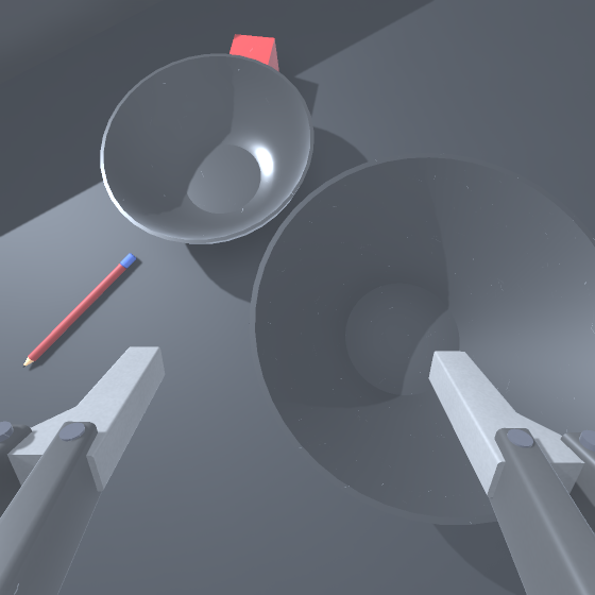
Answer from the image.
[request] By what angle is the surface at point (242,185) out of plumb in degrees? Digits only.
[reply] 90
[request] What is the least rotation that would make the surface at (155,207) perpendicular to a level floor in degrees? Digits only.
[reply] 41
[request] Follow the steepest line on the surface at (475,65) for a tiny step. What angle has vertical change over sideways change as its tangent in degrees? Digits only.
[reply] 0
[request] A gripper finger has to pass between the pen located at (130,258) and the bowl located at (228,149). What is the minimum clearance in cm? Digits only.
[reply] 4
